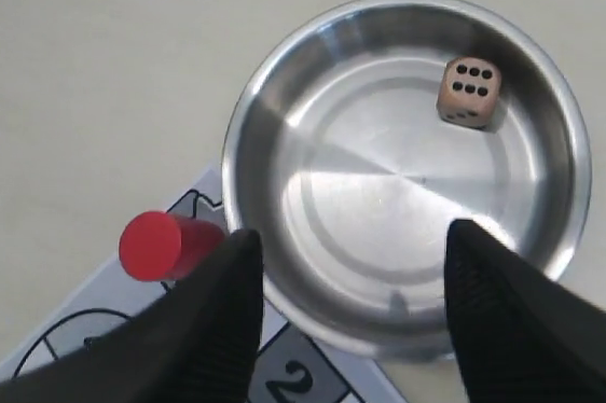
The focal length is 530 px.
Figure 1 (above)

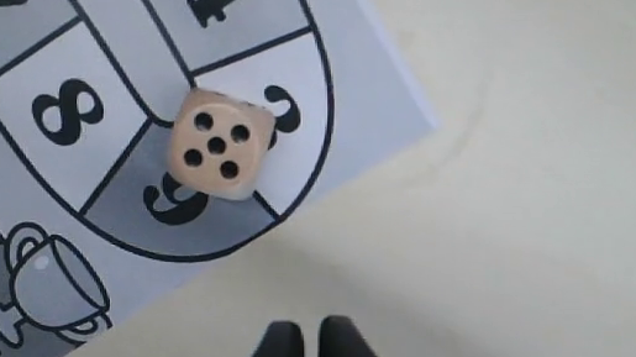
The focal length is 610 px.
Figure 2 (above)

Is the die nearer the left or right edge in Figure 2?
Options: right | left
left

